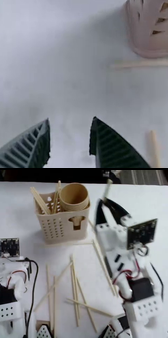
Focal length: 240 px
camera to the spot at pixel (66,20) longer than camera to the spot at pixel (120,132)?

Yes

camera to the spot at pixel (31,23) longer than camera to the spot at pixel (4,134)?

Yes

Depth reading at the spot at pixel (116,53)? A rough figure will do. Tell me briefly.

That's 22 cm.

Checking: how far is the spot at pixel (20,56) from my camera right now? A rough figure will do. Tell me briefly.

I'd estimate 22 cm.

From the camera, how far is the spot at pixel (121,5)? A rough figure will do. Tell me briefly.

Somewhere near 24 cm.

